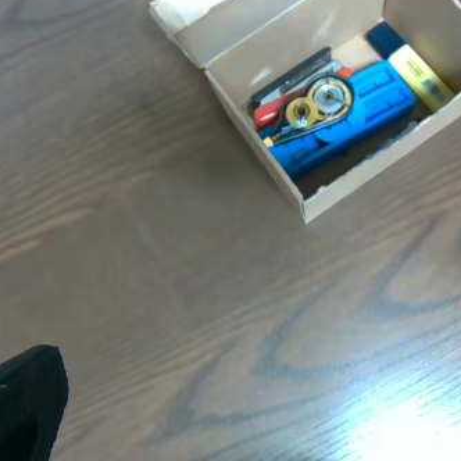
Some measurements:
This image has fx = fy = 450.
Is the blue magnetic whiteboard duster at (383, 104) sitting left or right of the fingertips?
Right.
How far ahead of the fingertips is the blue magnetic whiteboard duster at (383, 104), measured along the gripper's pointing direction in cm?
34.3 cm.
